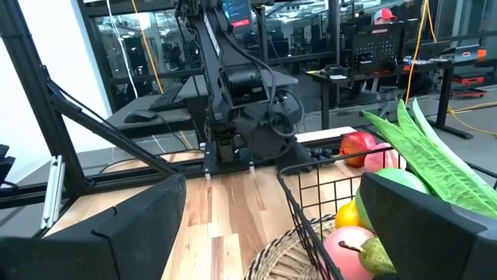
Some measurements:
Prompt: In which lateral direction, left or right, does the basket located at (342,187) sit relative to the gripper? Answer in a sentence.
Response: To grasp the basket located at (342,187), the jaws have to slide right.

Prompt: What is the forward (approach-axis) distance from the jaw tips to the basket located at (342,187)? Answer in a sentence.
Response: The along-axis distance from the fingertips to the basket located at (342,187) works out to 33.3 centimetres.

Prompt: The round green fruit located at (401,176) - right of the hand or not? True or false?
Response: true

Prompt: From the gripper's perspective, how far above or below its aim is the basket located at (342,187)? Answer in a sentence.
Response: In the gripper frame, the vertical correction needed to align with the basket located at (342,187) is 20.5 centimetres down.

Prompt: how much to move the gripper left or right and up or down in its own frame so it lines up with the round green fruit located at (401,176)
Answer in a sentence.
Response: Aligning the claw with the round green fruit located at (401,176) in the gripper frame takes 14.7 centimetres right and 7.5 centimetres down.

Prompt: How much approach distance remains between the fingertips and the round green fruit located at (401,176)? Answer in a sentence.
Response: The fingertips would draw even with the round green fruit located at (401,176) after a forward move of 14.1 centimetres.

